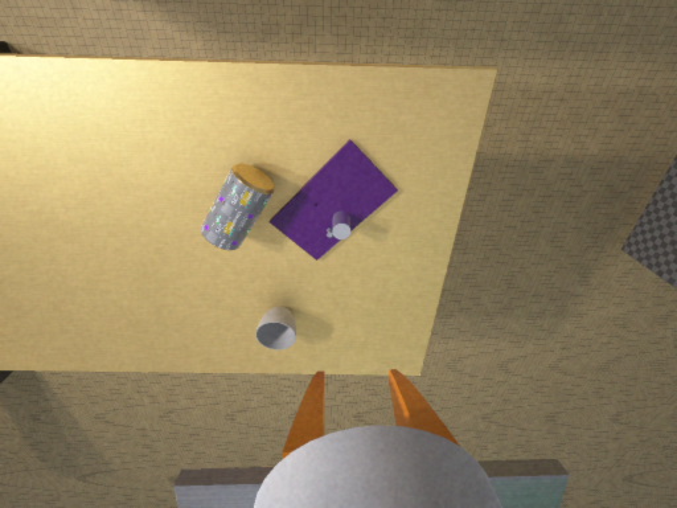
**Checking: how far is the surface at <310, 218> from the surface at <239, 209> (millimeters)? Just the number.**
116

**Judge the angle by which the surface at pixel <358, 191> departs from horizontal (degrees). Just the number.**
0

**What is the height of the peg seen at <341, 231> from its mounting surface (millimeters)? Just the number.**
43

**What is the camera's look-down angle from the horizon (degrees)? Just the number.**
57

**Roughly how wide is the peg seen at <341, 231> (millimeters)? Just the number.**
28

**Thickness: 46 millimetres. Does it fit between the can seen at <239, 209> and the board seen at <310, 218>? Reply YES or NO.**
NO

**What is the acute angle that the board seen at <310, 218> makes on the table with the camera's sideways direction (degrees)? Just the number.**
45

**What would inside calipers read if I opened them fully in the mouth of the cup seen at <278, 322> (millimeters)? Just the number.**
71

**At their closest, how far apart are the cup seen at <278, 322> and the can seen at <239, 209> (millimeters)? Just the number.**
152

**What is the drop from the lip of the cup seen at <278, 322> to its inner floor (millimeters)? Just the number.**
54

